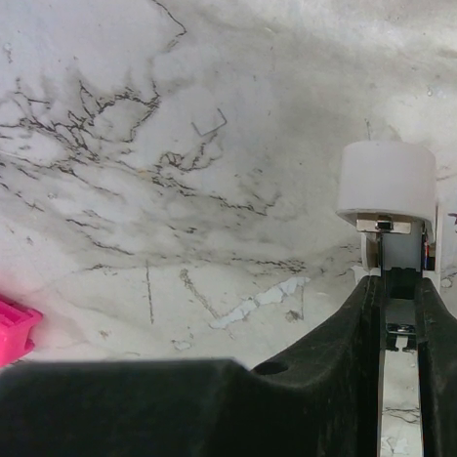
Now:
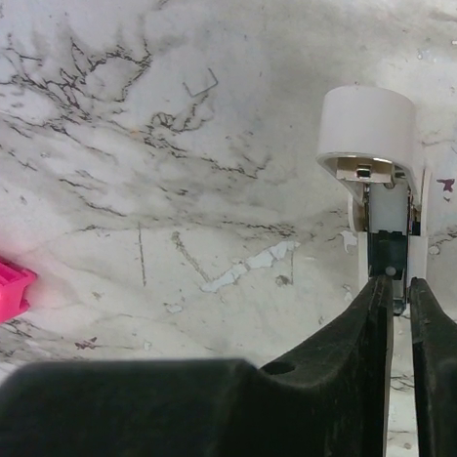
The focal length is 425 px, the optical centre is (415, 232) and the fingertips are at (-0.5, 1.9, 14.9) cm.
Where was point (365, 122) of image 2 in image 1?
[385, 179]
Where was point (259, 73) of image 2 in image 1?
[268, 112]
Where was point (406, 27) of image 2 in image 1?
[416, 65]
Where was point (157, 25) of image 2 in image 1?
[166, 67]
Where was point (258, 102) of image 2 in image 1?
[267, 140]
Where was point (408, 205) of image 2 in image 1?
[422, 242]
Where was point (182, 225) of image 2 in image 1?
[190, 262]
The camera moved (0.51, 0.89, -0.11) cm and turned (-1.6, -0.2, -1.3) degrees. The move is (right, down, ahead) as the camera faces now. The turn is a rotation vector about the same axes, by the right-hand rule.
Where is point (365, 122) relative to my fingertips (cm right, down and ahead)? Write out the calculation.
Match in image 1: (385, 179)
Lens distortion: small
Without the rotation = (385, 179) rotated by (1.6, 0.2, 1.3) degrees = (388, 166)
Shift in y = 166 - 122 = 44 px
Pixels from centre = 166 - 232 = -66 px
Depth = (focal length × move down - pixels from centre × move ahead) / shift = (425 × 0.89 - (-66) × (-0.11)) / 44 = (378.25 - 7.26) / 44 = 370.99 / 44 = 8.4 cm
Right of the camera = (x - centre x) × depth / focal length = (365 - 415) × 8.4 / 425 = -1.0 cm
Down from the camera = (y - centre y) × depth / focal length = (122 - 232) × 8.4 / 425 = -2.2 cm
From the fingertips = (right, down, depth) - fingertips = (-1.0, -2.2, 8.4) - (-0.5, 1.9, 14.9) = (-0.5, -4.1, -6.5) cm
Would closing now pinch that exact spot? no
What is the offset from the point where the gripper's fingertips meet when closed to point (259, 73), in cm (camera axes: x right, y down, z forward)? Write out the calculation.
Match in image 1: (268, 112)
Lens distortion: small
Without the rotation = (268, 112) rotated by (1.6, 0.2, 1.3) degrees = (271, 96)
Shift in y = 96 - 73 = 23 px
Pixels from centre = 96 - 232 = -136 px
Depth = (focal length × move down - pixels from centre × move ahead) / shift = (425 × 0.89 - (-136) × (-0.11)) / 23 = (378.25 - 14.96) / 23 = 363.29 / 23 = 15.8 cm
Right of the camera = (x - centre x) × depth / focal length = (259 - 415) × 15.8 / 425 = -5.8 cm
Down from the camera = (y - centre y) × depth / focal length = (73 - 232) × 15.8 / 425 = -5.9 cm
From the fingertips = (right, down, depth) - fingertips = (-5.8, -5.9, 15.8) - (-0.5, 1.9, 14.9) = (-5.3, -7.8, 0.9) cm
Would closing now pinch that exact spot? no
